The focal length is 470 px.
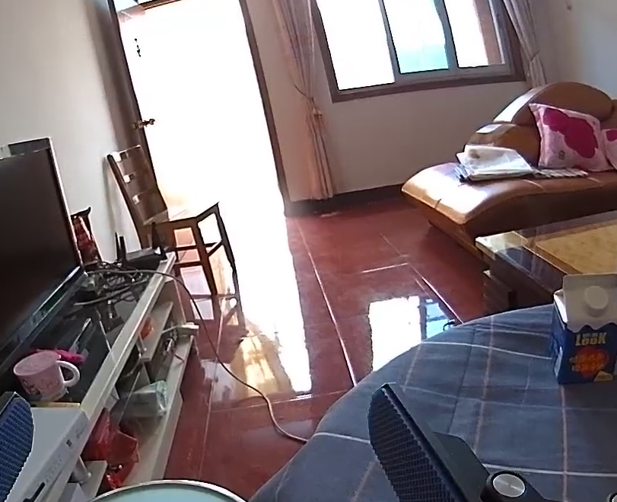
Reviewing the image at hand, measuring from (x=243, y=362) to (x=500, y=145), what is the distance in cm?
192.3

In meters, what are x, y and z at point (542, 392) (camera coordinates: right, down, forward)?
(0.261, 0.144, 0.449)

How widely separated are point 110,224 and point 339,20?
8.247 ft

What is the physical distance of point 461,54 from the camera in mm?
3745

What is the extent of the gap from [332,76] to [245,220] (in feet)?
4.49

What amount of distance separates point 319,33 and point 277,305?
91.75 inches

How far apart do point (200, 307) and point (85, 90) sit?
4.316ft

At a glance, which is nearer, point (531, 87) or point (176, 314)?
point (176, 314)

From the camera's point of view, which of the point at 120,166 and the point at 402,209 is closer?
the point at 120,166

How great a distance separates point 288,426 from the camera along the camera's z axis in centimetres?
140.9

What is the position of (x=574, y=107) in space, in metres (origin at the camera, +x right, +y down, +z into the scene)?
(1.746, -0.892, 2.562)

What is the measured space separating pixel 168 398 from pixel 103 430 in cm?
41.8

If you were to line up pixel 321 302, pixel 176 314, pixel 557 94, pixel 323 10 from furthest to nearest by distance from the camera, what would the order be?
pixel 323 10 > pixel 557 94 > pixel 321 302 > pixel 176 314

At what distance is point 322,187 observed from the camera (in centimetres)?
378.1

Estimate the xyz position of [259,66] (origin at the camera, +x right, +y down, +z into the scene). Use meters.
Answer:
(-0.334, -1.437, 3.478)

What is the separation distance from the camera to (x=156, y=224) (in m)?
2.44

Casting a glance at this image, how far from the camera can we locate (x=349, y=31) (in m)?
3.56

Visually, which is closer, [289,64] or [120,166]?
[120,166]

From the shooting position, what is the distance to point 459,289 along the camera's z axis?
215.5 centimetres

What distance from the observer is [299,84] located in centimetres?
353.3

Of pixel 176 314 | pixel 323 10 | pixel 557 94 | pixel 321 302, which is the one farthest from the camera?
pixel 323 10

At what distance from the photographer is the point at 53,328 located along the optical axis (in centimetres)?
112.7

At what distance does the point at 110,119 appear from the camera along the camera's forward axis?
2.56m
